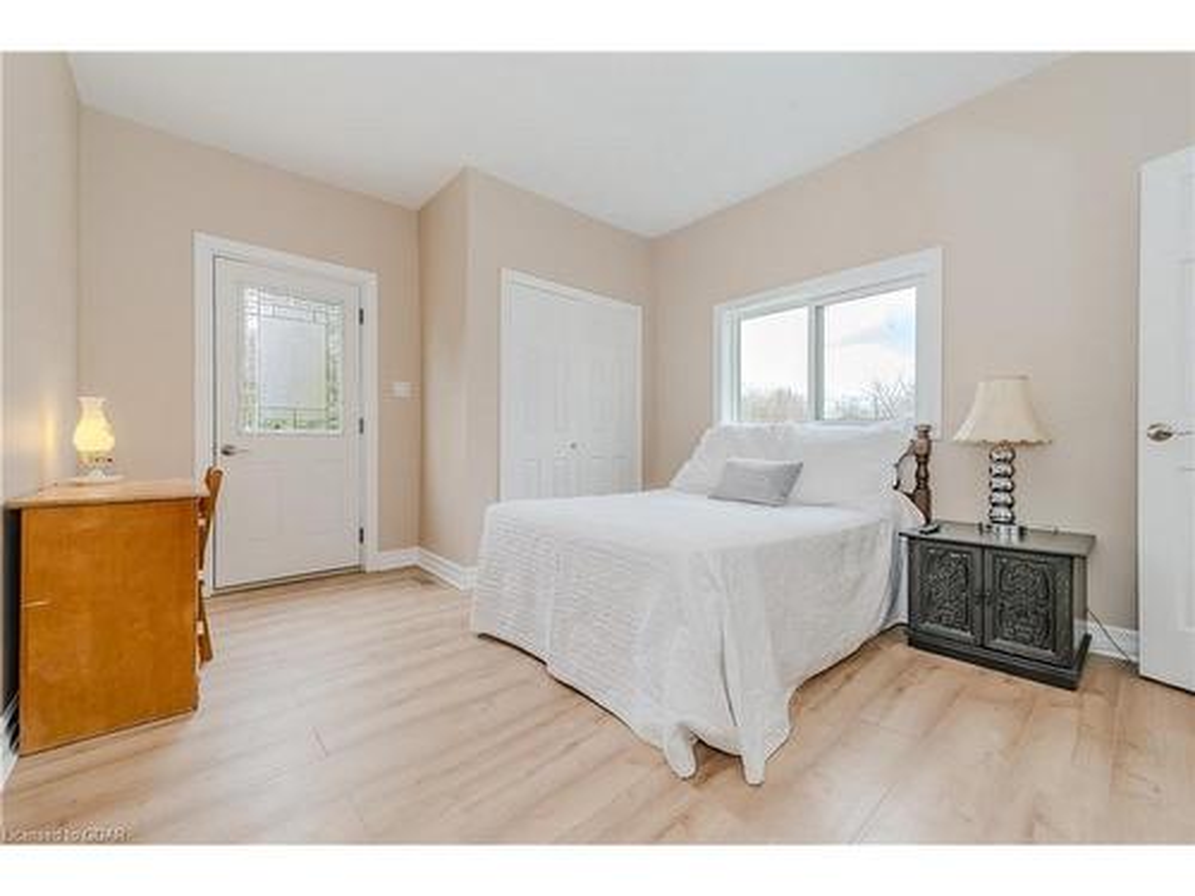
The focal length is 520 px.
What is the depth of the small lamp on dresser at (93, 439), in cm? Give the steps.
Edge pixels: (93, 395), (94, 482)
Actual size ≈ 36.5 cm
Apparent size = sqrt((94 - 93)^2 + (482 - 395)^2) = 87 px
Distance = focal length * actual size / apparent size = 520 * 36.5 / 87 = 218.2 cm
